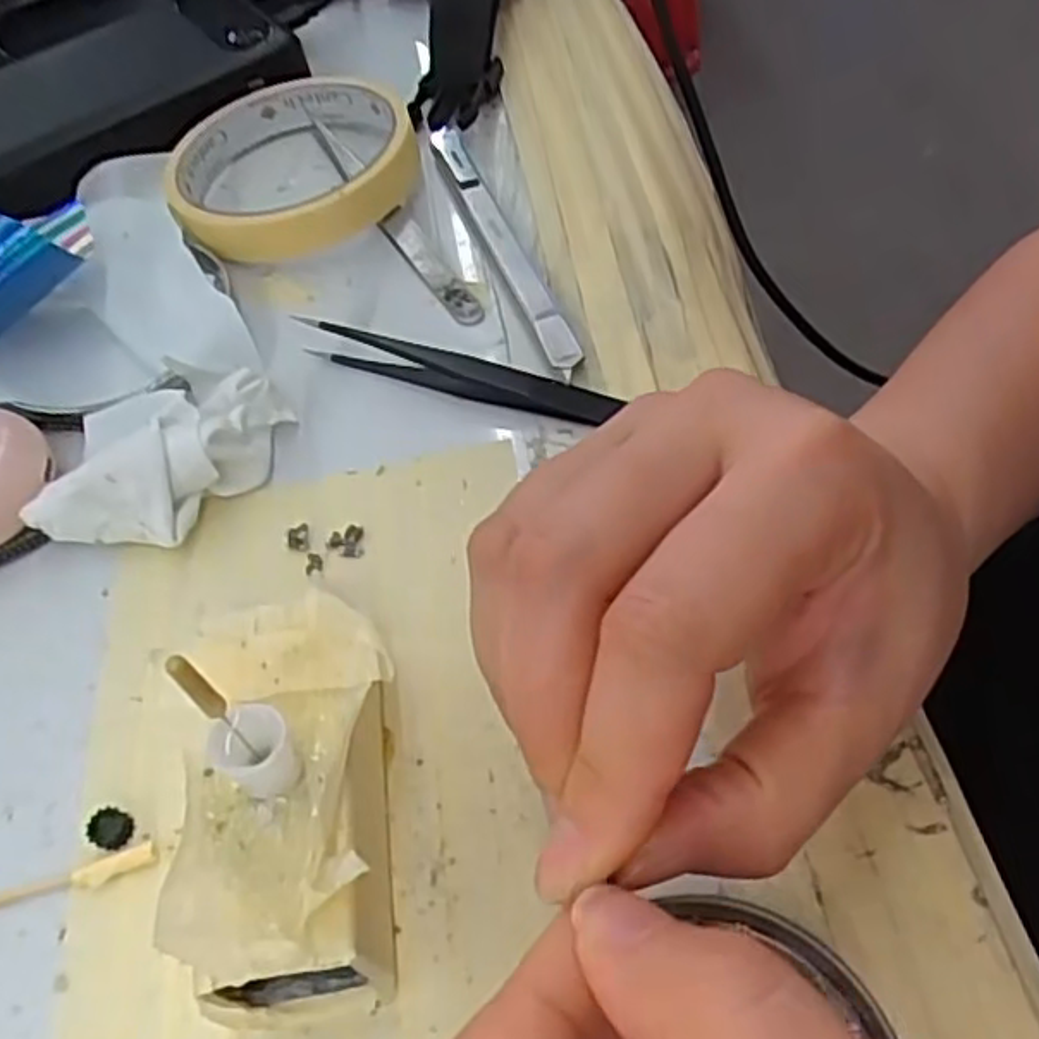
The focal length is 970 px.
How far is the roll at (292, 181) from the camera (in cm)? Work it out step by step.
Opposite edges: (165, 172), (421, 172)
True size parallel to the image plane ~ 9.2 cm
Apparent size = 421 - 165 = 256 px
Depth = focal length * true size / apparent size = 970 * 9.2 / 256 = 34.9 cm
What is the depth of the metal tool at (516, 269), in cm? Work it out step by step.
Opposite edges: (432, 132), (571, 376)
True size parallel to the image plane ~ 9.4 cm
Apparent size = sqrt((571 - 432)**2 + (376 - 132)**2) = 281 px
Depth = focal length * true size / apparent size = 970 * 9.4 / 281 = 32.4 cm
